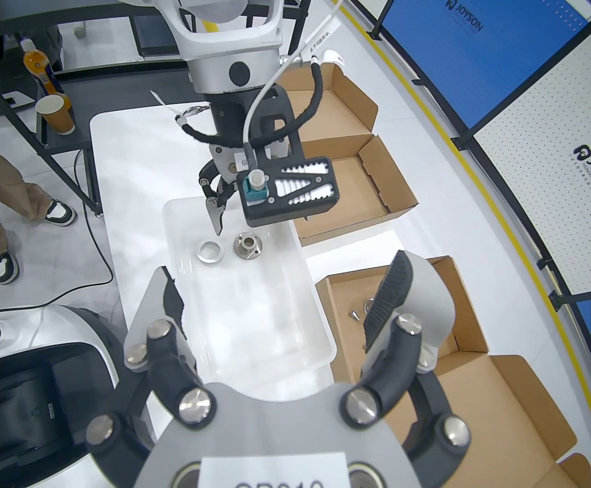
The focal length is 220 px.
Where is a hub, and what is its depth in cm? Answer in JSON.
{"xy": [248, 245], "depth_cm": 43.3}
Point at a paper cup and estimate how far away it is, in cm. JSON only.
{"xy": [56, 113], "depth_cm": 57.1}
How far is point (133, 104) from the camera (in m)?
0.867
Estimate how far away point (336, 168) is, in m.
0.563
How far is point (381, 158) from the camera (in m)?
0.547
